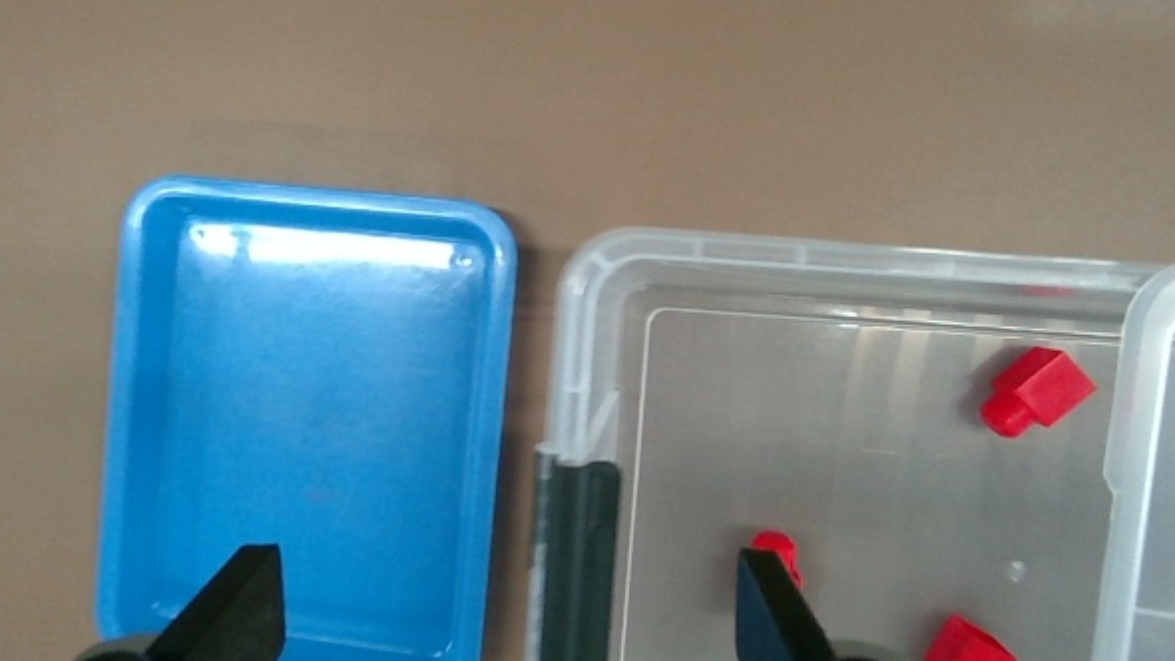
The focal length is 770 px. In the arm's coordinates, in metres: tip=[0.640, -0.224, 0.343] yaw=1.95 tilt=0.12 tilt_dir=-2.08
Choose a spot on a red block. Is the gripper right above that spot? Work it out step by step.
Red block: pixel (1044, 383)
Going straight down, the gripper lands at: (567, 443)
Error right in the image ≈ 0.273 m
Error up in the image ≈ 0.011 m
Image right, in the arm's axes = (cos(yaw), sin(yaw)) = (cos(1.95), sin(1.95)) = (-0.370, 0.929)
Image up, in the arm's axes = (-sin(yaw), cos(yaw)) = (-0.929, -0.370)
Move = error right × image right + error up × image up = 0.273 × (-0.370, 0.929) + 0.011 × (-0.929, -0.370) = (-0.111, 0.250) m
Target = tip + move = (0.640, -0.224) + (-0.111, 0.250) = (0.529, 0.026) m
Length of the move = √((-0.111)² + 0.250²) = 0.274 m
Lined up (within 0.02 m)? 0.274 ≥ 0.02, so no
